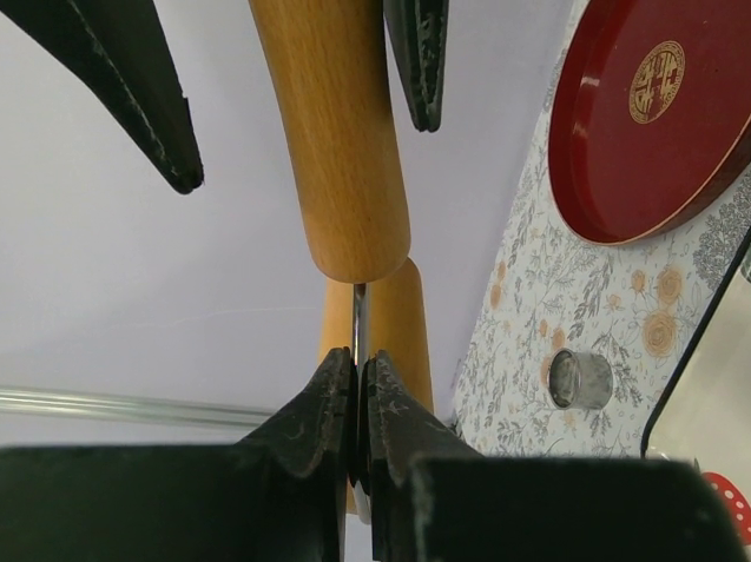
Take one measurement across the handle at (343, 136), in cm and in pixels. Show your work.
Real span ≈ 2.5 cm
Edges: (288, 144), (394, 130)
Apparent span = √((394 − 288)² + (144 − 130)²) = 107 px
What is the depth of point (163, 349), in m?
0.821
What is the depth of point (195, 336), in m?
0.815
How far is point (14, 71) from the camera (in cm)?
61.9
